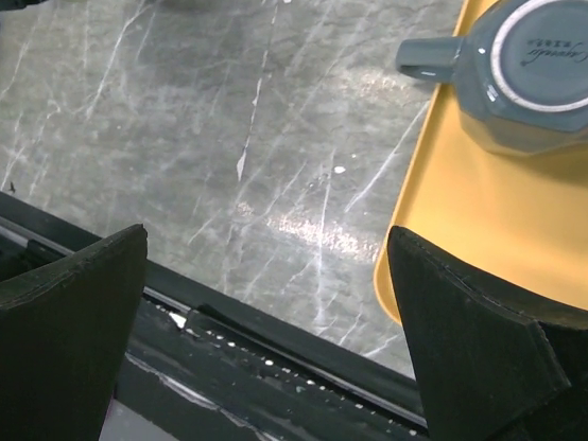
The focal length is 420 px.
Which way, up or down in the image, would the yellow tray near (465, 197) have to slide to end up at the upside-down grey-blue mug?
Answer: Up
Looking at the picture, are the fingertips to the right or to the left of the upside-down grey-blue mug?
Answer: Left
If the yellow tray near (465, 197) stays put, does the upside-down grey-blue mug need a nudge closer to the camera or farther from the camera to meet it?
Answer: Farther
